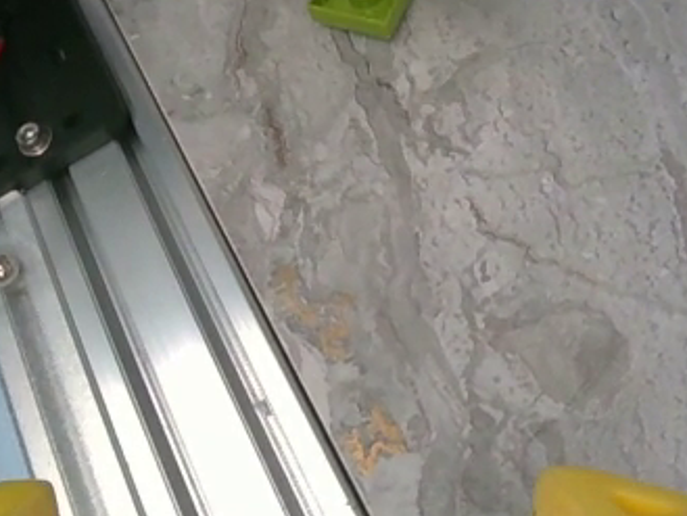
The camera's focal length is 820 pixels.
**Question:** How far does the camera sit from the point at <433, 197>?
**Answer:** From where the picture was taken, the point at <433, 197> is about 26.6 centimetres away.

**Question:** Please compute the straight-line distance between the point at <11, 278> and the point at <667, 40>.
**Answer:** Measured point to point, the point at <11, 278> and the point at <667, 40> are 24.0 centimetres apart.

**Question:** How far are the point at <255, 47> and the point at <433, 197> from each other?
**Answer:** In the real scene, the point at <255, 47> and the point at <433, 197> are separated by 9.3 centimetres, point to point.

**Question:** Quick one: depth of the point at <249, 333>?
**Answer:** In camera coordinates, the point at <249, 333> has a depth of 26.3 centimetres.

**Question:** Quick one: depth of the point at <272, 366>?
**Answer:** The distance between the lens and the point at <272, 366> is 25.8 centimetres.

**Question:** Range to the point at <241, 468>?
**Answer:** The distance between the lens and the point at <241, 468> is 24.9 centimetres.

